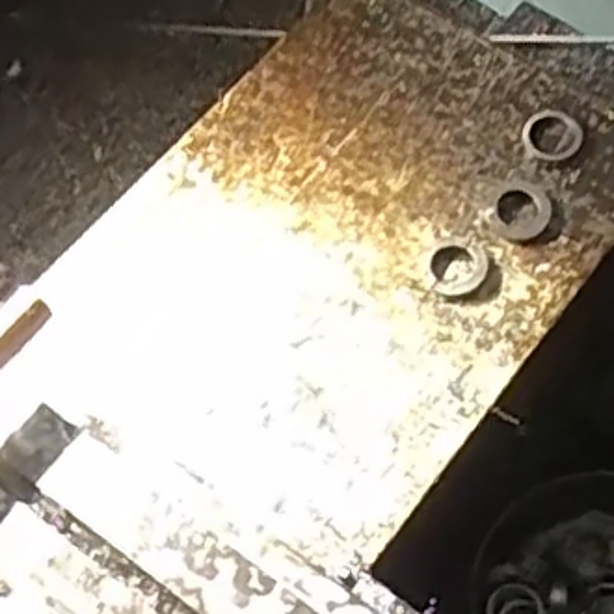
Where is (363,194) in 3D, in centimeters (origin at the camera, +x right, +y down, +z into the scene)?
(4.3, -8.3, 78.1)

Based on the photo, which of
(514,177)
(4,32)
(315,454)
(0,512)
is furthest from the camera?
(4,32)

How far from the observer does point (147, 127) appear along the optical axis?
109.0 centimetres

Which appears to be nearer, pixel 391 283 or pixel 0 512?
pixel 0 512

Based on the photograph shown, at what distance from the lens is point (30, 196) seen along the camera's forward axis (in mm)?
1082

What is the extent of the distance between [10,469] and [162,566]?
110mm

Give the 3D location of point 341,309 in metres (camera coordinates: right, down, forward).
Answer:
(0.024, 0.002, 0.731)

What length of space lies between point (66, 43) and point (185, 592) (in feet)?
2.304

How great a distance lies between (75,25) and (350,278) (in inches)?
20.36

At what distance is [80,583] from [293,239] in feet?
0.994

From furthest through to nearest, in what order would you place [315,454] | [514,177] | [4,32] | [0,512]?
[4,32], [514,177], [315,454], [0,512]

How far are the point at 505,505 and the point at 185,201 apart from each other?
349 mm

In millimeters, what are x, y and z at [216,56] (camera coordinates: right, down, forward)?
(-90, -255, 1104)

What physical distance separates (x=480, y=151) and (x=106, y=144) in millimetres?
451

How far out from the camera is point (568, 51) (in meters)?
0.862

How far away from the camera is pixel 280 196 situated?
0.788 meters

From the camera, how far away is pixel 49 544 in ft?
1.937

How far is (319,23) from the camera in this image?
33.41 inches

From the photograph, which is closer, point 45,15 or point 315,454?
point 315,454

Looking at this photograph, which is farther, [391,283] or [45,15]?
[45,15]

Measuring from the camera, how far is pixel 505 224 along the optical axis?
0.743m

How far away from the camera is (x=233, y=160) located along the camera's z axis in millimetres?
806

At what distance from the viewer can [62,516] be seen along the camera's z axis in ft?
1.966
